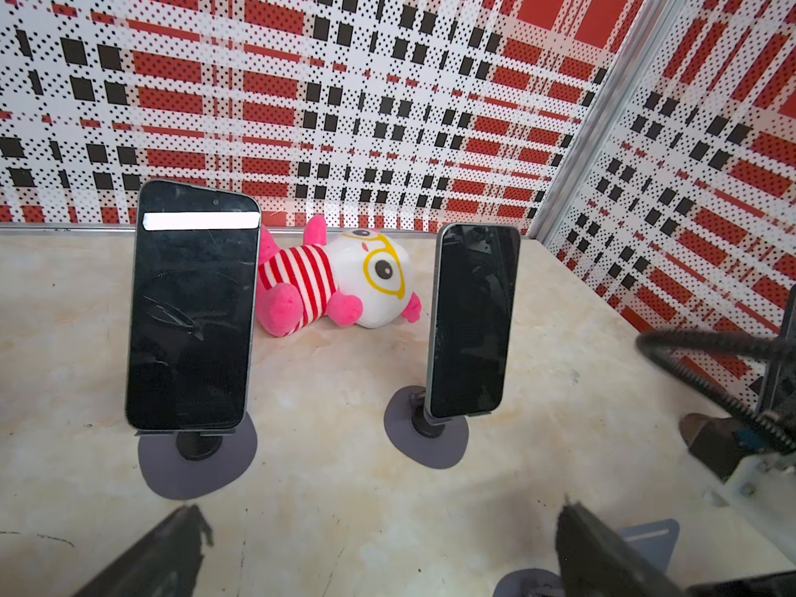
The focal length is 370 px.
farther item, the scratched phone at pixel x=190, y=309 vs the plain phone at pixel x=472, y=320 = the plain phone
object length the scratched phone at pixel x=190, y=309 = 5.7 inches
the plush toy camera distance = 15.5 inches
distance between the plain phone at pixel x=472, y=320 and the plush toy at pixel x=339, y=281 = 6.2 inches
